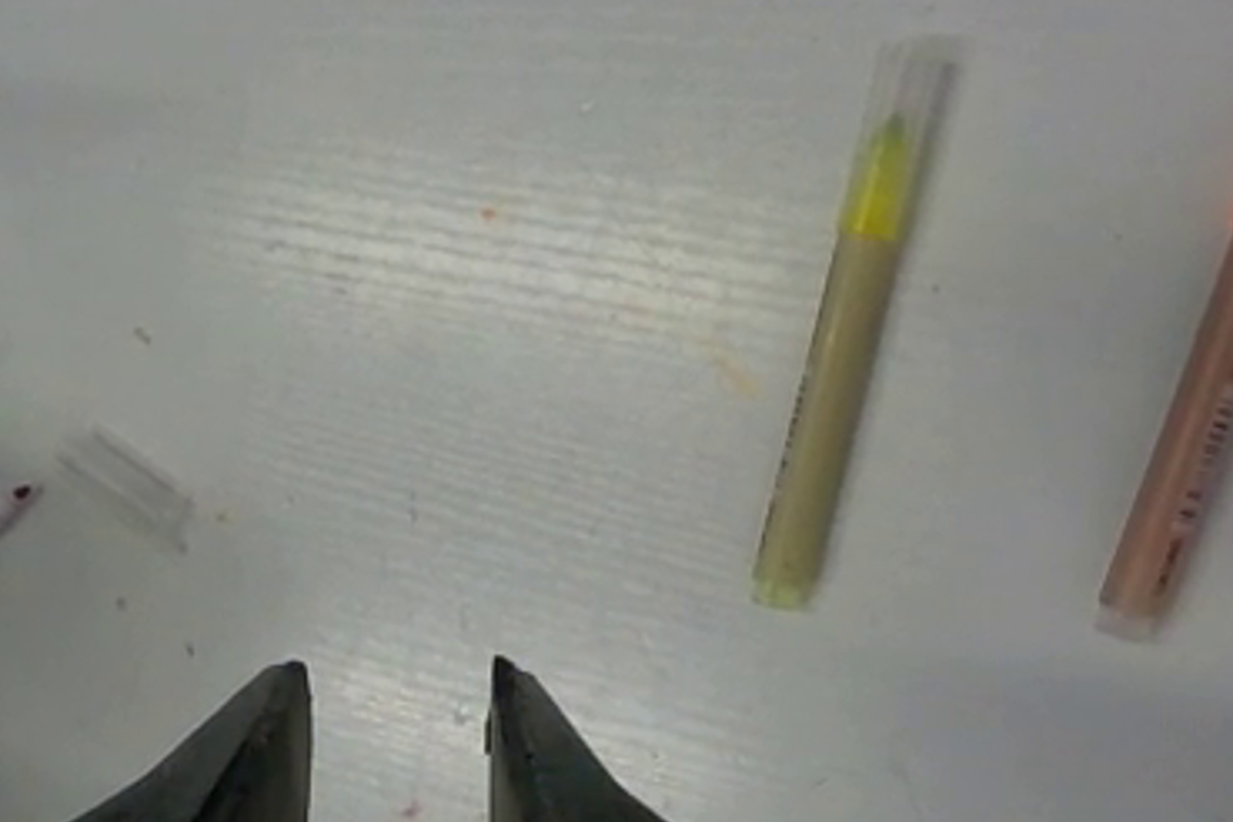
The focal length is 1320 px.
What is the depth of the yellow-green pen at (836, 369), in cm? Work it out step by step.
Physical span ≈ 12.3 cm
Endpoints: (775, 607), (921, 41)
Span in pixels = sqrt((921 - 775)^2 + (607 - 41)^2) = 585 px
Distance = focal length * physical span / span in pixels = 1320 * 12.3 / 585 = 27.8 cm
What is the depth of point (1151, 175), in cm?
25.4
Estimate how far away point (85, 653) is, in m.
0.382
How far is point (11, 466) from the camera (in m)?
0.388
